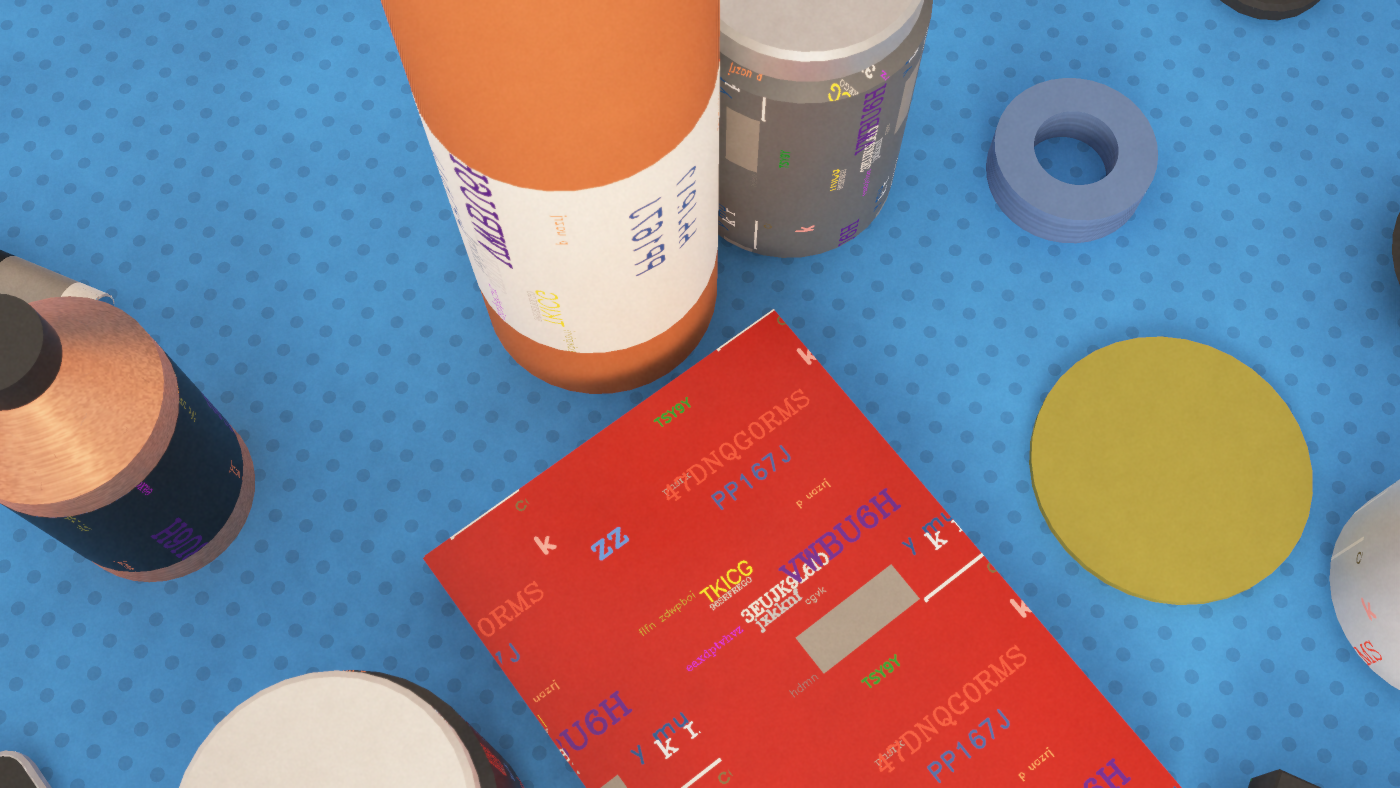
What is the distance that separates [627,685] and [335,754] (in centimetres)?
12.2

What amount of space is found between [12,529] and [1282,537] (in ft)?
1.483

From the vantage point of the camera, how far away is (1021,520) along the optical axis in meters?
0.530

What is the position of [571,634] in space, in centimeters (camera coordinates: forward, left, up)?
(49.1, 4.3, -8.0)

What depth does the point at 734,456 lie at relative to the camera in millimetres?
513

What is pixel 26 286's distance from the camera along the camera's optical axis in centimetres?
54.5

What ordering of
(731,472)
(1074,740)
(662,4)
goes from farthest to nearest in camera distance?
1. (731,472)
2. (1074,740)
3. (662,4)

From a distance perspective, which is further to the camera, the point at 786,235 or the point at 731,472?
the point at 786,235

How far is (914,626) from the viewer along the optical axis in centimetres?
49.1

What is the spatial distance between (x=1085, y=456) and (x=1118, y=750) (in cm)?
10.9

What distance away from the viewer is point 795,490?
0.508 m

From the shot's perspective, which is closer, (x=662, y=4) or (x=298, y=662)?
(x=662, y=4)

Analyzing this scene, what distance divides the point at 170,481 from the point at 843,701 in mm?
226

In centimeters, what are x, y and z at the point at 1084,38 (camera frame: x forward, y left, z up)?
(60.2, -15.6, 14.4)

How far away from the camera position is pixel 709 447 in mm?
514

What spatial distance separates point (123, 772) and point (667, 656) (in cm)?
18.9

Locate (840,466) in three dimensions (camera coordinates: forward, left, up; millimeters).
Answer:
(511, -48, -25)

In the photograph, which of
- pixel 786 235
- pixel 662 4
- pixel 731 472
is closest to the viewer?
pixel 662 4

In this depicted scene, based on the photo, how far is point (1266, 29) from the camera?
1.977 ft

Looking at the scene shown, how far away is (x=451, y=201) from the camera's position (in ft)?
1.494

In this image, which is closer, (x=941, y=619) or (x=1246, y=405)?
(x=941, y=619)

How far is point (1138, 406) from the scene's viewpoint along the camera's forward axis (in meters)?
0.541

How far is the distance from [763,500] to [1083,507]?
11.7 centimetres
